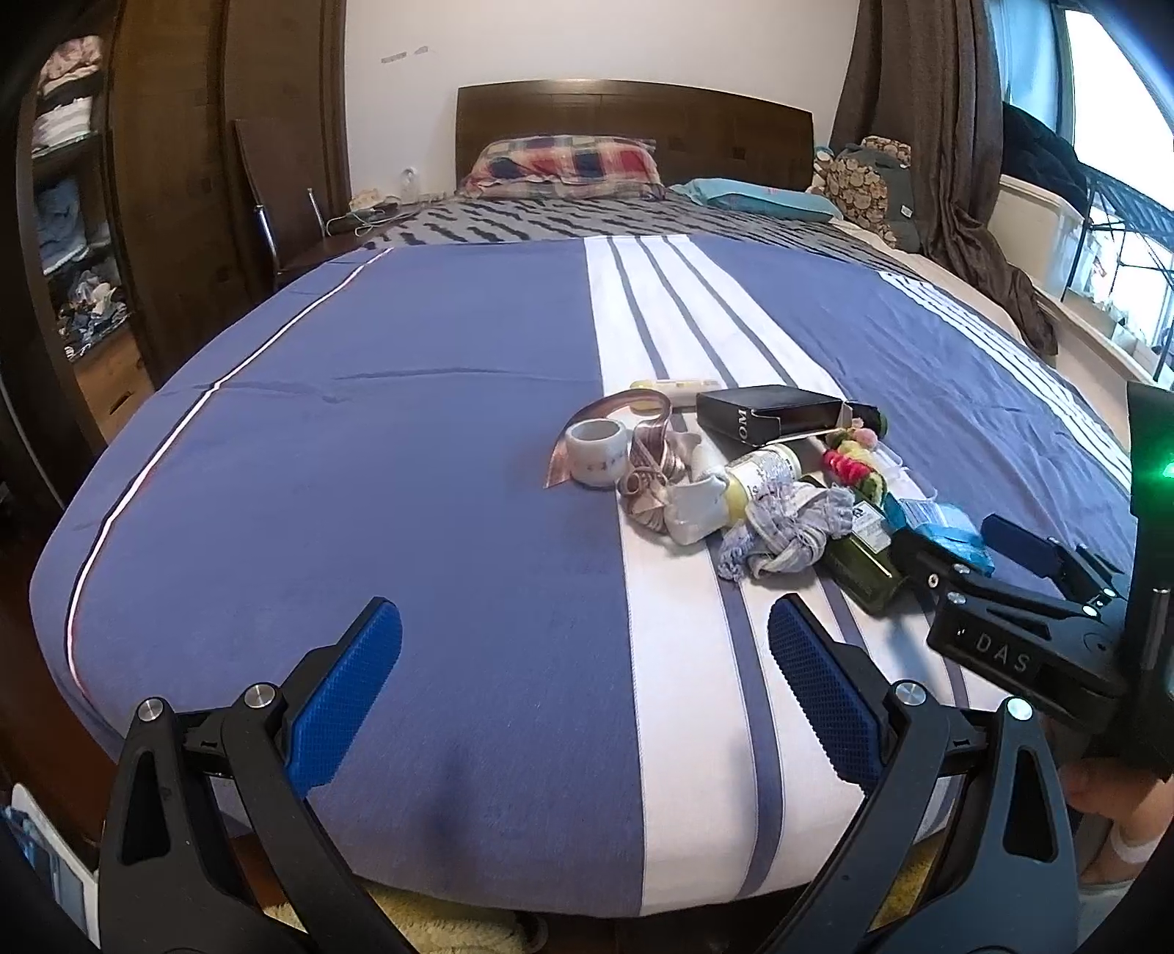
Q: Which way should the blue striped bed cover at pixel [403, 440] slide to get closer to the centre of the photo, right or left?
A: right
Q: Would pushing the packet at pixel [943, 525] to the right, as seen from the camera, move it toward the white tape roll?
A: no
Q: From the camera's view, is the claim 'the packet at pixel [943, 525] is not right of the white tape roll' mistaken?
A: yes
Q: Is the green bottle at pixel [863, 565] neither right of the centre nor in the exact middle of the photo?
A: no
Q: If the camera were level and pointing due north, would the black box at pixel [771, 411] be toward the east or west?
A: east
